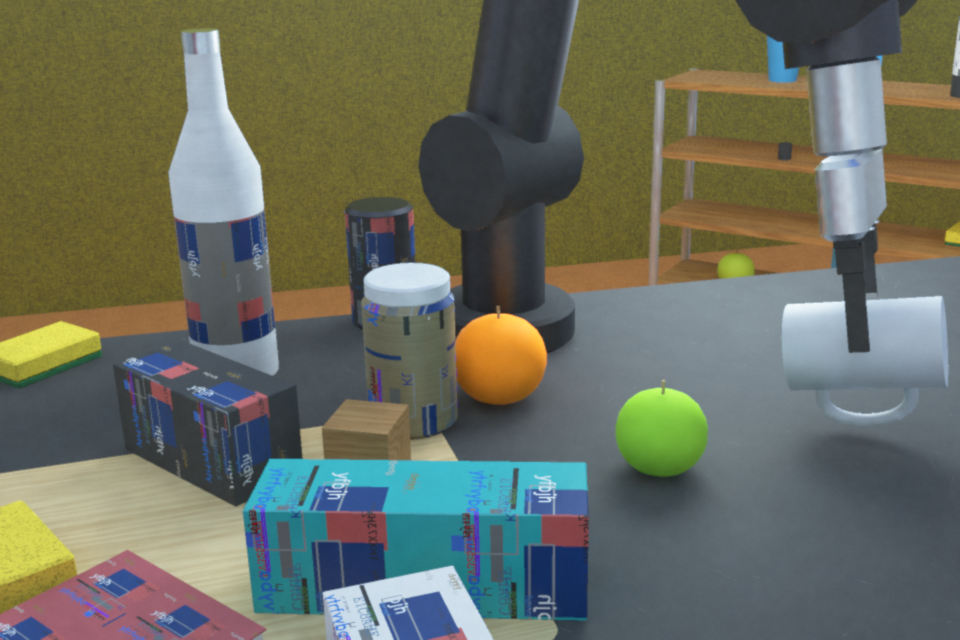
the jar width (real): 7 cm
the jar long side: 14 cm
the bottle observed depth: 92 cm
the box @ (207, 418) observed depth: 77 cm
